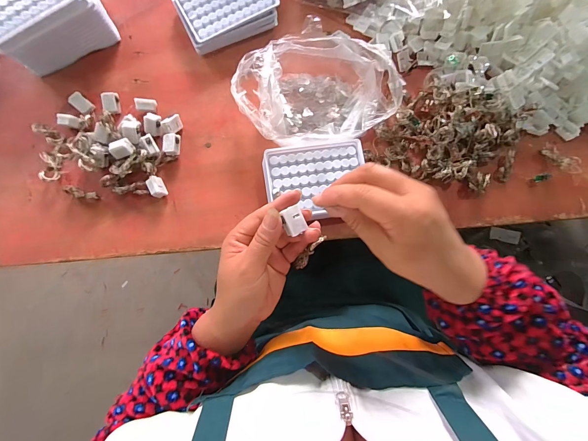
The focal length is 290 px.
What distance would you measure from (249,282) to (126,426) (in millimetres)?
162

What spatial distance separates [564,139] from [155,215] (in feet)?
2.023

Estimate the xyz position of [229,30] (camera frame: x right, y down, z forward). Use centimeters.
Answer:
(-9.4, -27.4, 42.3)

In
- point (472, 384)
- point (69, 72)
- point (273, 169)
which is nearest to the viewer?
point (472, 384)

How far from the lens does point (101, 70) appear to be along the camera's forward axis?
427 mm

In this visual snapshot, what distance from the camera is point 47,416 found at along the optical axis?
2.606 feet

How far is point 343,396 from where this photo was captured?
246 mm

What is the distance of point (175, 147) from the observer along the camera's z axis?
1.297 ft

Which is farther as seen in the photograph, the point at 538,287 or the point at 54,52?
the point at 54,52

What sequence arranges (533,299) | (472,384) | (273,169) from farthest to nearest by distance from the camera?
1. (273,169)
2. (472,384)
3. (533,299)

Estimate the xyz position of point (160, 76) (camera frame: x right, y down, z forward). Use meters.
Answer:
(-0.196, -0.212, 0.432)

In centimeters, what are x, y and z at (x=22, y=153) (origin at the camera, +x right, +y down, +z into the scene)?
(-37.0, -9.2, 40.0)

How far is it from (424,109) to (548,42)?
0.196 m

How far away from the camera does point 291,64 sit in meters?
0.439

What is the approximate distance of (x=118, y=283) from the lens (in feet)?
2.870

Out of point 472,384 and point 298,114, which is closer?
point 472,384

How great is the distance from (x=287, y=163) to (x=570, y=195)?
1.381ft

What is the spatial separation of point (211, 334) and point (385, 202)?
204mm

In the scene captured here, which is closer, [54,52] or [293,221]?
[293,221]

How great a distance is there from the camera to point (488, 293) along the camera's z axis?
24.4cm

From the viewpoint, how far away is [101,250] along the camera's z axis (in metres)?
0.385

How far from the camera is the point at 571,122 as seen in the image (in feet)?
1.465

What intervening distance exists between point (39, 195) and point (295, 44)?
0.400 meters
